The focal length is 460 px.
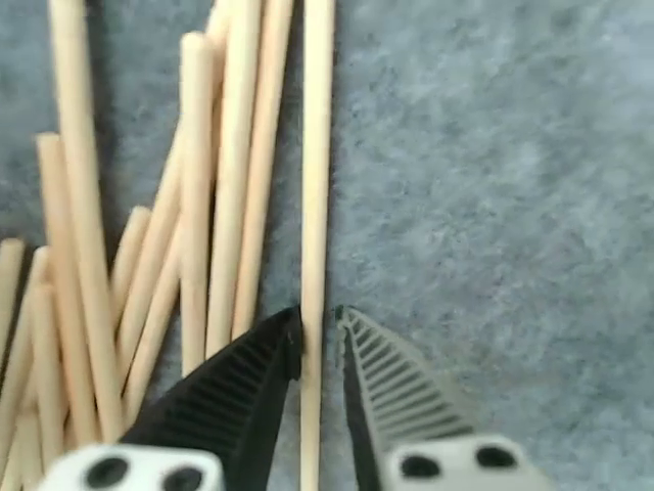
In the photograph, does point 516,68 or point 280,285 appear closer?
point 516,68

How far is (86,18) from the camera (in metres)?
0.093

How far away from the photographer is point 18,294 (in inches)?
4.82

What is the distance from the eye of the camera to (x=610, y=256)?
0.358 feet

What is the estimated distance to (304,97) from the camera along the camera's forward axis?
99mm

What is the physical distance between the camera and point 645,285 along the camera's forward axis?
112 mm

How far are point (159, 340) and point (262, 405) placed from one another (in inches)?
1.84

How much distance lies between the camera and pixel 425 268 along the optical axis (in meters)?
0.113

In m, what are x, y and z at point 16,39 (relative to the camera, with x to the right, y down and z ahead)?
(-0.063, -0.042, 0.094)

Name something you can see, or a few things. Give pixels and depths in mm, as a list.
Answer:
- single chopstick (318, 153): 102 mm

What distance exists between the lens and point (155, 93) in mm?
99

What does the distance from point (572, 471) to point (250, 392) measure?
107 mm

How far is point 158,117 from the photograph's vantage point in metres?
0.101

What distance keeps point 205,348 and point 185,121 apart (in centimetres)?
6.2

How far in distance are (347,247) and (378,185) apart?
0.057ft

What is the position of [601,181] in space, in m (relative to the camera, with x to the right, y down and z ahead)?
(0.060, -0.014, 0.101)
